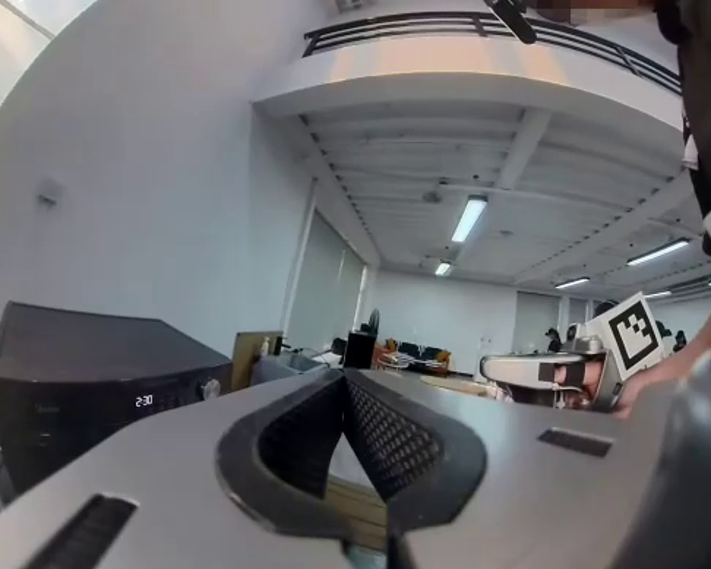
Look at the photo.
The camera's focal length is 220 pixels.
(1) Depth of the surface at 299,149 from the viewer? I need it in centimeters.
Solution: 184.5 centimeters
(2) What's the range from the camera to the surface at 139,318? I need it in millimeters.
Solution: 665 millimeters
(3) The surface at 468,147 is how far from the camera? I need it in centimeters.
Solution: 166.9 centimeters
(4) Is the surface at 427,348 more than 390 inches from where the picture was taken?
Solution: no
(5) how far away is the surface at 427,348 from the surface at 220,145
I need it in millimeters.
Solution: 5959 millimeters
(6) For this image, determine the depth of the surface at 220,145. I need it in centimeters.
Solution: 107.8 centimeters
